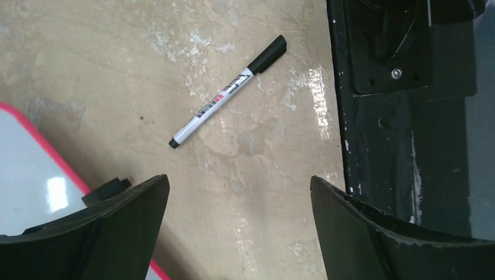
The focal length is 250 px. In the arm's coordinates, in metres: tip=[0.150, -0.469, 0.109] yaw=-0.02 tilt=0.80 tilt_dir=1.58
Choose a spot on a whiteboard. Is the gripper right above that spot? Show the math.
Whiteboard: pixel (29, 169)
Spot straight below the gripper: (245, 163)
Gap right in the image ≈ -0.170 m
Gap up in the image ≈ 0.000 m
Image right, in the arm's axes = (cos(yaw), sin(yaw)) = (cos(-0.02), sin(-0.02)) = (1.000, -0.020)
Image up, in the arm's axes = (-sin(yaw), cos(yaw)) = (0.020, 1.000)
Move = gap right × image right + gap up × image up = -0.170 × (1.000, -0.020) + 0.000 × (0.020, 1.000) = (-0.170, 0.003) m
Goal = tip + move = (0.150, -0.469) + (-0.170, 0.003) = (-0.020, -0.466) m
Distance to move = √((-0.170)² + 0.003²) = 0.170 m
Lined up (within 0.02 m)? 0.170 ≥ 0.02, so no
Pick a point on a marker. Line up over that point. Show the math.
Marker: pixel (225, 96)
Spot straight below the gripper: (245, 163)
Gap right in the image ≈ -0.018 m
Gap up in the image ≈ 0.062 m
Image right, in the arm's axes = (cos(yaw), sin(yaw)) = (cos(-0.02), sin(-0.02)) = (1.000, -0.020)
Image up, in the arm's axes = (-sin(yaw), cos(yaw)) = (0.020, 1.000)
Move = gap right × image right + gap up × image up = -0.018 × (1.000, -0.020) + 0.062 × (0.020, 1.000) = (-0.017, 0.062) m
Goal = tip + move = (0.150, -0.469) + (-0.017, 0.062) = (0.133, -0.407) m
Distance to move = √((-0.017)² + 0.062²) = 0.064 m
Already lined up (within 0.02 m)? 0.064 ≥ 0.02, so no
